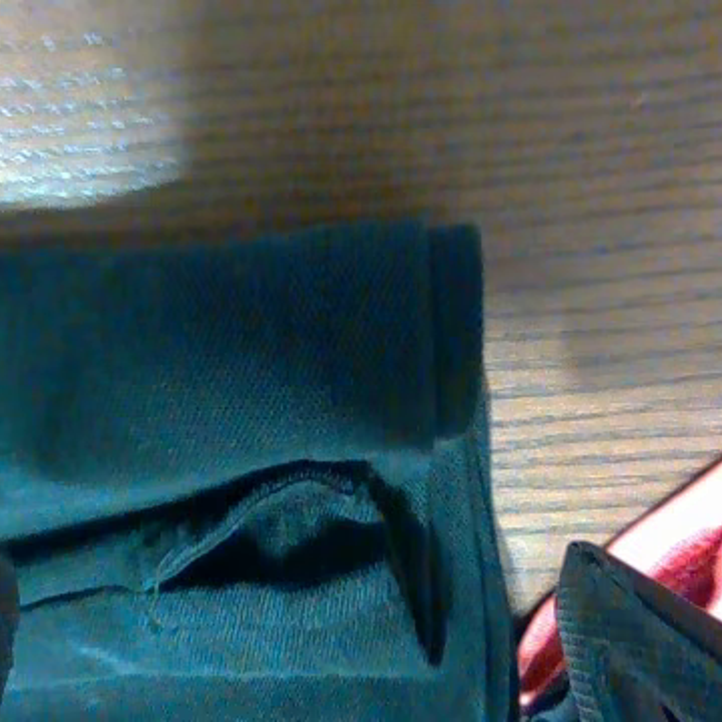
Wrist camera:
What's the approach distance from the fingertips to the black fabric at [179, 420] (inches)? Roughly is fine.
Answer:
Estimated 1 inch.
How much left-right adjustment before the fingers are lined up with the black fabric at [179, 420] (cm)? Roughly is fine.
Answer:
From here, 2 centimetres left.
